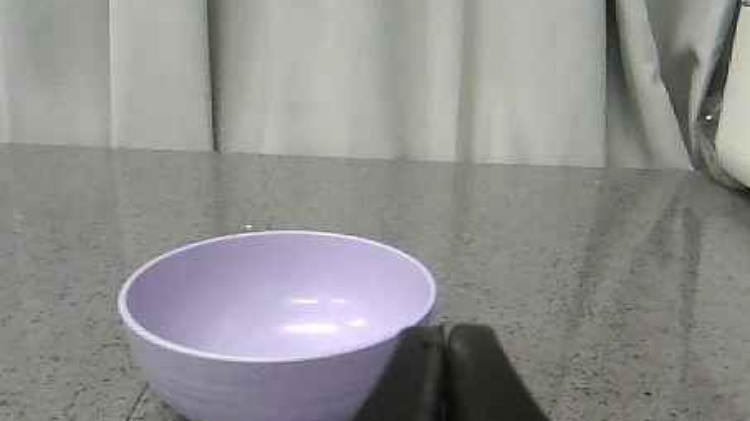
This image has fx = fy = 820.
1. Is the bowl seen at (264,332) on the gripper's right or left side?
left
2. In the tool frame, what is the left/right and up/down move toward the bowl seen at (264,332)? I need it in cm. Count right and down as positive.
-8.7, 14.2
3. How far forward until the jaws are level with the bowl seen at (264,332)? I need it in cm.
24.7
